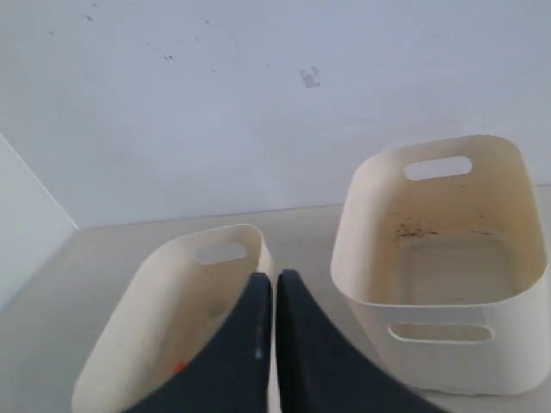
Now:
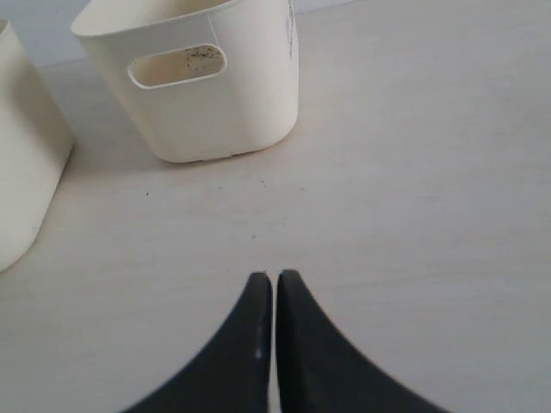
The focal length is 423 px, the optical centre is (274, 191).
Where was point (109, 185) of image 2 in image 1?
hidden
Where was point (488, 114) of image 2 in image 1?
out of view
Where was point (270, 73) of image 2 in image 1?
[536, 342]
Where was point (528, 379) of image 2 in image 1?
out of view
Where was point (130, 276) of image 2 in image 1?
out of view
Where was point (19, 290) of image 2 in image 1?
out of view
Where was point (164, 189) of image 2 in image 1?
out of view
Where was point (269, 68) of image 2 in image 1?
[535, 339]
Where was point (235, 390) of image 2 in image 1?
on the gripper
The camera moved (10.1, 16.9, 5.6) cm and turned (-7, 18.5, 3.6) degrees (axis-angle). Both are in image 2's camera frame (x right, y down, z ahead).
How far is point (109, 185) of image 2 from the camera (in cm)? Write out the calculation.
Match in image 1: hidden, so can't triangulate
Depth: about 43.1 cm
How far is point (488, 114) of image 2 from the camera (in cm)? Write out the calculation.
Match in image 1: out of view, so can't triangulate
Depth: about 37.1 cm
